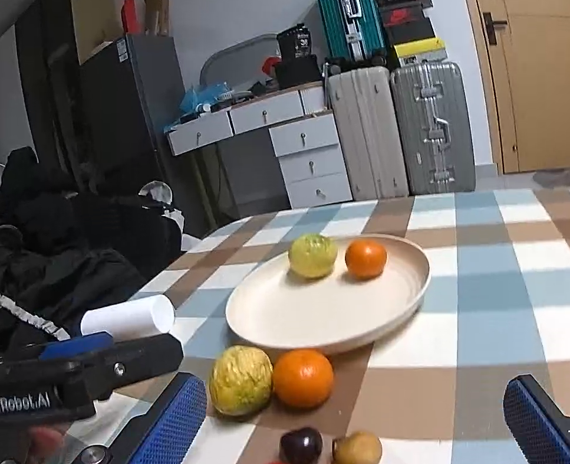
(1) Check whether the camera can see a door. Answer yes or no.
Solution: Yes.
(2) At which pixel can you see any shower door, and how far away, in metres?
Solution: Not in frame.
